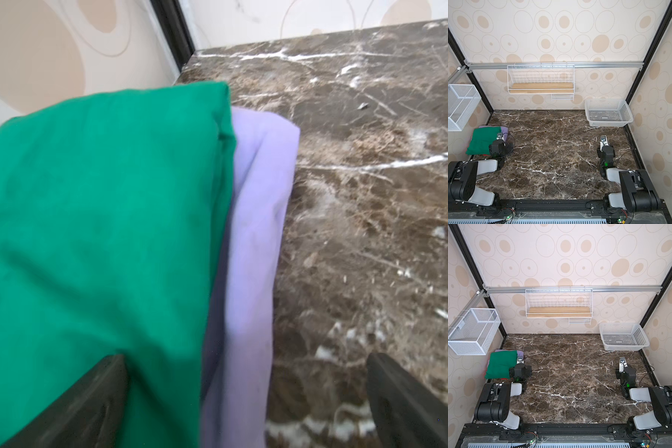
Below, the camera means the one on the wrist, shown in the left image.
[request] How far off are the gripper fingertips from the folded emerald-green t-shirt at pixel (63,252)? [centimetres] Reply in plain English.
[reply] It's 9.6 cm.
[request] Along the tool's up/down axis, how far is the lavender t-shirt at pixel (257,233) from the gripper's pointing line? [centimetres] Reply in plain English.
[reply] That's 2.0 cm up, gripper frame.
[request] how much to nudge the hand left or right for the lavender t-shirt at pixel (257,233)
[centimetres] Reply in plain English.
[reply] 0.7 cm right, more or less.
